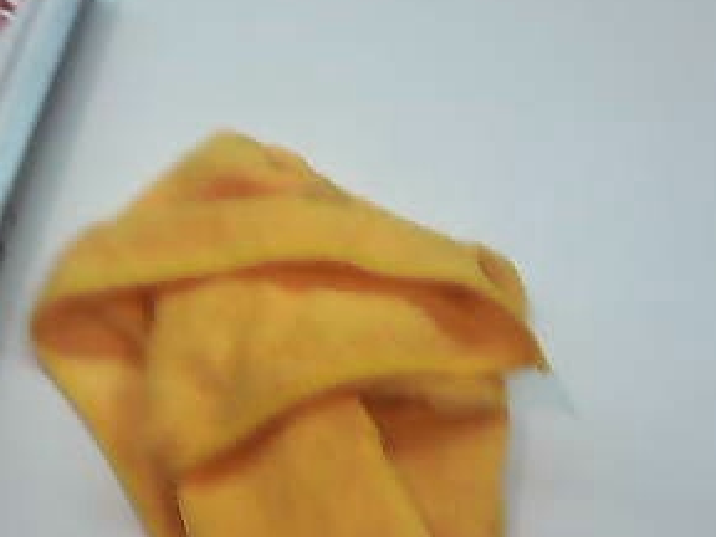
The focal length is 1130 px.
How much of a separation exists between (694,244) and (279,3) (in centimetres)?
17.0

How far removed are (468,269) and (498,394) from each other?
35mm

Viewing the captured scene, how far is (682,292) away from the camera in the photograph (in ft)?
1.222

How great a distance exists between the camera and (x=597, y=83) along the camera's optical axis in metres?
0.412

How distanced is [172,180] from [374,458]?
0.390 feet

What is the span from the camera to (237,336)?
31.0cm

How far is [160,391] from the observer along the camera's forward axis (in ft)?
1.019

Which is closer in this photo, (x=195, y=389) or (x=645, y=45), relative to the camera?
(x=195, y=389)

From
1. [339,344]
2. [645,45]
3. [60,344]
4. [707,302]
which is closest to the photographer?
[339,344]

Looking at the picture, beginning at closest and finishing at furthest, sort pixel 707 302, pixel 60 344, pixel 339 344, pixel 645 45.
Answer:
pixel 339 344 → pixel 60 344 → pixel 707 302 → pixel 645 45

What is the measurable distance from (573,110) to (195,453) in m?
0.190

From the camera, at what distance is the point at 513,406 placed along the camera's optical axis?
1.134 feet

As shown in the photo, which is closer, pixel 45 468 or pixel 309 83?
pixel 45 468

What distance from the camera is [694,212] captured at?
388 millimetres

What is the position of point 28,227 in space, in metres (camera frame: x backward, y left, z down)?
(-0.357, 0.105, -0.013)

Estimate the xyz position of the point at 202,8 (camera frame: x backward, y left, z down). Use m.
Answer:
(-0.409, 0.057, -0.096)

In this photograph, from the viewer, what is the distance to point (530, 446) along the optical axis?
34.0cm

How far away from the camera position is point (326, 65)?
40.2cm

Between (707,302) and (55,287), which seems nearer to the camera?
(55,287)

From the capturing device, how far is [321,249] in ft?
1.039

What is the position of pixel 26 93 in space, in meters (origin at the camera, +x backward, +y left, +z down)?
(-0.358, 0.107, -0.057)

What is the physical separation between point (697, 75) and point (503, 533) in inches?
7.65

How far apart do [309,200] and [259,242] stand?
0.073ft
